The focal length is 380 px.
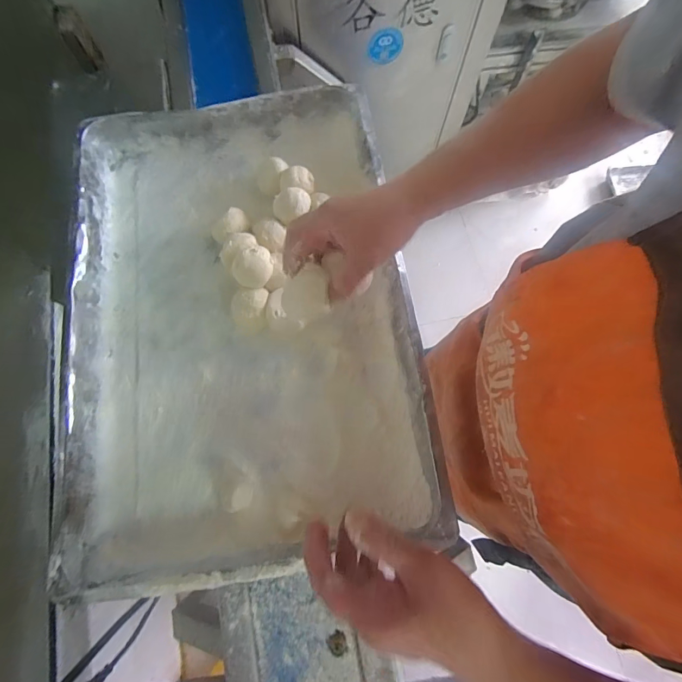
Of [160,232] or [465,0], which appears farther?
[465,0]

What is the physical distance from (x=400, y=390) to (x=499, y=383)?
0.143 metres

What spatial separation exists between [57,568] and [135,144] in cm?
52.4

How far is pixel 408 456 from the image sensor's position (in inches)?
16.56

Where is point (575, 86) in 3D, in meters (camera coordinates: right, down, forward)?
(0.189, -0.205, 0.309)

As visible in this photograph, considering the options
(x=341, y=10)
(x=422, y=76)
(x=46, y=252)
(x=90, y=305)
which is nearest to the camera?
(x=90, y=305)

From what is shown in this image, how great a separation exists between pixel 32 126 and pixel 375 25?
104.6 centimetres

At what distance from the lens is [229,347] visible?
0.479 metres

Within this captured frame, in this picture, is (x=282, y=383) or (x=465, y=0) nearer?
(x=282, y=383)

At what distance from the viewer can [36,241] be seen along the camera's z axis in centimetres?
118.1

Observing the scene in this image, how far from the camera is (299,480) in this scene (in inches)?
16.69

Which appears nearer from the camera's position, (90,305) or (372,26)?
(90,305)

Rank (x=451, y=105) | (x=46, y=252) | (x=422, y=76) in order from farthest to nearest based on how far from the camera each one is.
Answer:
(x=46, y=252)
(x=451, y=105)
(x=422, y=76)

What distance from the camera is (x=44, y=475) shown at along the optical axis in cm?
82.0

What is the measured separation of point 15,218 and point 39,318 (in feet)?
1.524

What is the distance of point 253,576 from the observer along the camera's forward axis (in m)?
0.358

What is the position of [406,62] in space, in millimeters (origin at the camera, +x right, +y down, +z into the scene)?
(154, -654, 899)

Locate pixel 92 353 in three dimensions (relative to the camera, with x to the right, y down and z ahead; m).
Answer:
(-0.292, 0.015, 0.451)

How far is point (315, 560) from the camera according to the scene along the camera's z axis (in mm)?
276

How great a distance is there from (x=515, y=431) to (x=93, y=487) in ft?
1.395

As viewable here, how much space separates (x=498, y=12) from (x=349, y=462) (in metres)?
1.041

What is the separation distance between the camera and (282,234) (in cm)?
48.9

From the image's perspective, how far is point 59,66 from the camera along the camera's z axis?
3.836 ft
